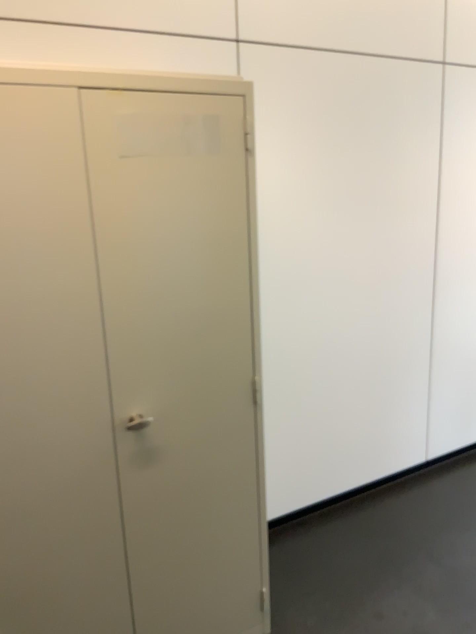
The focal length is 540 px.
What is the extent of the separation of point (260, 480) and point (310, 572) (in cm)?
64

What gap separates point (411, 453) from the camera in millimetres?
2969

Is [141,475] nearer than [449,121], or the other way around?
[141,475]

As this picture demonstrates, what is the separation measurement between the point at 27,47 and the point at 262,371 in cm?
150

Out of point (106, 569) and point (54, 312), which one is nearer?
point (54, 312)

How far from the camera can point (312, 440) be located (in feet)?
8.48

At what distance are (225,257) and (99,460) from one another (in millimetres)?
691

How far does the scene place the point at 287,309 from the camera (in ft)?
7.75

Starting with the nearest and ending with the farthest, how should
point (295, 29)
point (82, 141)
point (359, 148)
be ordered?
point (82, 141)
point (295, 29)
point (359, 148)

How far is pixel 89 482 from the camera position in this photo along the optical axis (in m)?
1.52

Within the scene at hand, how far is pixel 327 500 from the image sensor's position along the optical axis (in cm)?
271

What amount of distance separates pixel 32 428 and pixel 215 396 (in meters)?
0.54

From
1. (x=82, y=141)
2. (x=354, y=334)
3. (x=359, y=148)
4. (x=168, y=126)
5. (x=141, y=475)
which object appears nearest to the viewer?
(x=82, y=141)

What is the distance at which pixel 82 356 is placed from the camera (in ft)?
4.75

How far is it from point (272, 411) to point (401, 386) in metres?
0.81

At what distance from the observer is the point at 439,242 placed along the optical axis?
276 centimetres

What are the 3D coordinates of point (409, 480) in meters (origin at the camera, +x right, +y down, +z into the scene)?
(0.93, 0.92, 2.91)

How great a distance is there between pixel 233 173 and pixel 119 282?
1.52 feet

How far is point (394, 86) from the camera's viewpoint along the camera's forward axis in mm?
2441

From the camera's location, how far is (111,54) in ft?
5.92

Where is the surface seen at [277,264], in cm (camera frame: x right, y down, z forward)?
(17, -19, 230)

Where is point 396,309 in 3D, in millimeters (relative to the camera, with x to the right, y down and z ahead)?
(806, -2, 2709)

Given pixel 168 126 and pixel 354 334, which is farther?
pixel 354 334
